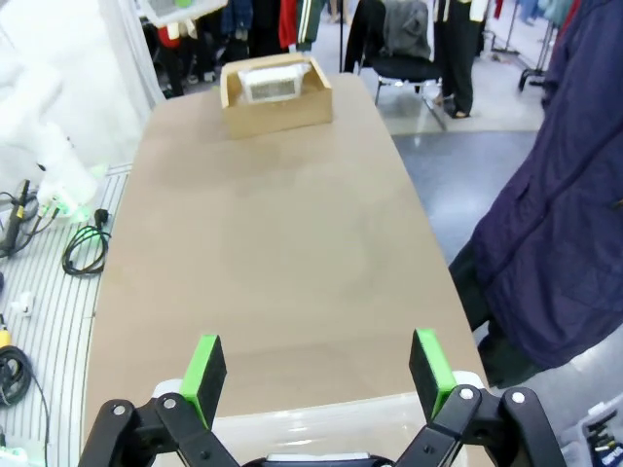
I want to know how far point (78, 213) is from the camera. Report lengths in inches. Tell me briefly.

Roughly 33.0 inches.

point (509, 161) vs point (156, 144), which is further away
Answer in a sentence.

It's point (509, 161).

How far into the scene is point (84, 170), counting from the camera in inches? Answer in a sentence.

It's about 33.1 inches away.

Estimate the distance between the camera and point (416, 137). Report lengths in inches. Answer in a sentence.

I'd estimate 86.1 inches.

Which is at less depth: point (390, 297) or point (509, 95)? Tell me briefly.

Closer: point (390, 297)

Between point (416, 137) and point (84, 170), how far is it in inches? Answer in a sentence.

I'd say 76.5 inches.

